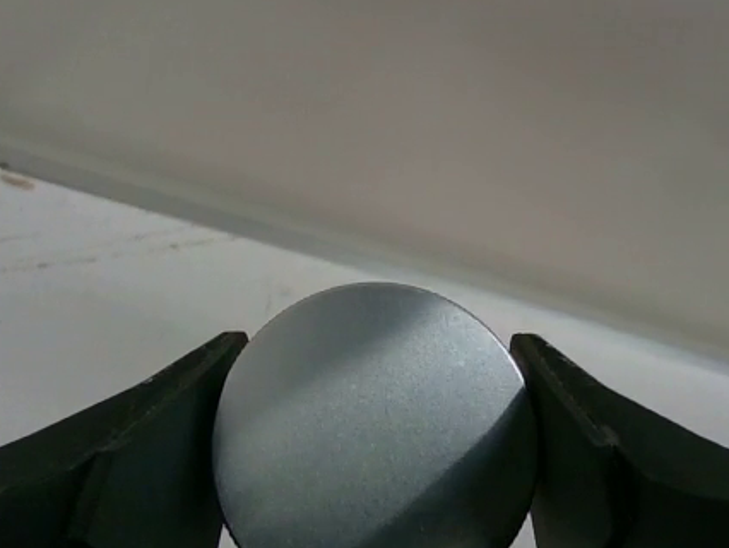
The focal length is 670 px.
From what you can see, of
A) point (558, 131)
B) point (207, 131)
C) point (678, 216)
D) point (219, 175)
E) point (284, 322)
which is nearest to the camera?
point (284, 322)

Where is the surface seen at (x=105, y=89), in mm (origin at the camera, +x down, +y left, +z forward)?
(-150, 211, 554)

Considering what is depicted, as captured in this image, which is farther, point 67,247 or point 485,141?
point 67,247

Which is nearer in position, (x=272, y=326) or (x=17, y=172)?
(x=272, y=326)

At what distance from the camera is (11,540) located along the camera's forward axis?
0.06 m

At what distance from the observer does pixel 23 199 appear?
0.56 m

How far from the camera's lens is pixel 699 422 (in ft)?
1.86

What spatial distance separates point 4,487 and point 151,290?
0.48 m

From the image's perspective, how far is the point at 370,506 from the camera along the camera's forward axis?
11.1 cm

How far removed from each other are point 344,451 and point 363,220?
499 millimetres

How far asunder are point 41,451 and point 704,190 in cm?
52.2

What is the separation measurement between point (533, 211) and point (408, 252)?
0.13 meters

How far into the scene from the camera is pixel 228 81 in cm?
52.1

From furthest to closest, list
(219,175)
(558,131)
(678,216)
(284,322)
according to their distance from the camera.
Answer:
(219,175) → (678,216) → (558,131) → (284,322)

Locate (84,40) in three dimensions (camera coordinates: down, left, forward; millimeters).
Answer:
(-180, 215, 521)

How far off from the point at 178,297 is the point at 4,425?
15.1 centimetres

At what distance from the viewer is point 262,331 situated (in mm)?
124

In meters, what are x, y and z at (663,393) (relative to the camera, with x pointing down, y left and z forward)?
(0.106, -0.267, 0.580)

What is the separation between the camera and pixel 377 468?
113 mm

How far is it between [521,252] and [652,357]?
160 mm

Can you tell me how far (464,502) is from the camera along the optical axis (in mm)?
111

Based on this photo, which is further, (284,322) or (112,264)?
(112,264)

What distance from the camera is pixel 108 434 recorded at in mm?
90
